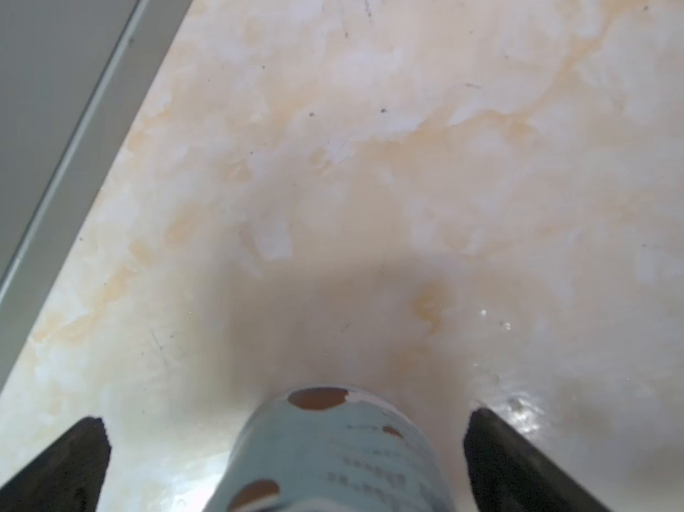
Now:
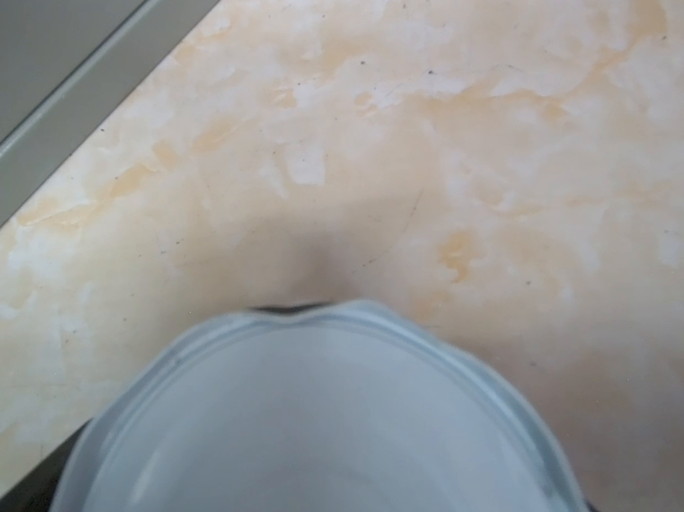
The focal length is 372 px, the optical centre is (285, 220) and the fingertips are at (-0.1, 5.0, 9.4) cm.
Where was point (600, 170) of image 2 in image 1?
[572, 189]
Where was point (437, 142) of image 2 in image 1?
[398, 190]
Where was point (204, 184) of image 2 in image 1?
[183, 276]
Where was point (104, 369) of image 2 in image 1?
[137, 456]
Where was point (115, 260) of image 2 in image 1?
[123, 361]
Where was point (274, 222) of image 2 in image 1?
[253, 302]
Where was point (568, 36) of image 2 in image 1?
[531, 31]
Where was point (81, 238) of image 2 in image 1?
[89, 345]
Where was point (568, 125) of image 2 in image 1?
[536, 143]
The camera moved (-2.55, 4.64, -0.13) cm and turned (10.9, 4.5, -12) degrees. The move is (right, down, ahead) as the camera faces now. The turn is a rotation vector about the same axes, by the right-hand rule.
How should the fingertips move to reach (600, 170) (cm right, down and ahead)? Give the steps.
Same point in image 1: (572, 189)
Lens distortion: small
Corrected for the turn = (572, 189) rotated by (-10.9, -4.5, 12) degrees = (525, 315)
Disparity in y = 315 - 170 = 145 px
Pixels from centre = 315 - 220 = 95 px
Depth = (focal length * move down - pixels from centre * move ahead) / disparity = (372 * 4.64 - 95 * (-0.13)) / 145 = (1726.08 - (-12.35)) / 145 = 1738.43 / 145 = 12.0 cm
Right of the camera = (x - centre x) * depth / focal length = (600 - 285) * 12.0 / 372 = 10.2 cm
Down from the camera = (y - centre y) * depth / focal length = (170 - 220) * 12.0 / 372 = -1.6 cm
Offset = (right, down, depth) - fingertips = (10.2, -1.6, 12.0) - (-0.1, 5.0, 9.4) = (10.3, -6.6, 2.6) cm
Between the fingers? no
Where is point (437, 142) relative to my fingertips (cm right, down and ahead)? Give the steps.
Same point in image 1: (398, 190)
Lens distortion: small
Corrected for the turn = (398, 190) rotated by (-10.9, -4.5, 12) degrees = (364, 281)
Disparity in y = 281 - 142 = 139 px
Pixels from centre = 281 - 220 = 61 px
Depth = (focal length * move down - pixels from centre * move ahead) / disparity = (372 * 4.64 - 61 * (-0.13)) / 139 = (1726.08 - (-7.93)) / 139 = 1734.01 / 139 = 12.5 cm
Right of the camera ≈ 5.1 cm
Down from the camera ≈ -2.4 cm
Offset = (right, down, depth) - fingertips = (5.1, -2.4, 12.5) - (-0.1, 5.0, 9.4) = (5.2, -7.4, 3.1) cm
Between the fingers? no
